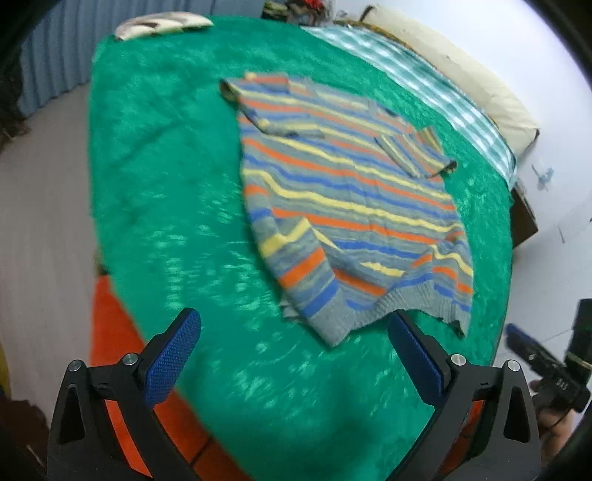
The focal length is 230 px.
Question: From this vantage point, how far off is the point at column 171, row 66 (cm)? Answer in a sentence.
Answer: The point at column 171, row 66 has a depth from the camera of 32.1 cm.

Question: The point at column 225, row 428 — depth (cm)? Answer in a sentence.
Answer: From the viewpoint of this photo, the point at column 225, row 428 is 11.8 cm away.

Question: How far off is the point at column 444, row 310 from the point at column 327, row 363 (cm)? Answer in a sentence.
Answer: The real-world distance between the point at column 327, row 363 and the point at column 444, row 310 is approximately 15.7 cm.

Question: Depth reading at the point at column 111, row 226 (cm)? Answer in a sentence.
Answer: Relative to the camera, the point at column 111, row 226 sits at a depth of 16.7 cm.

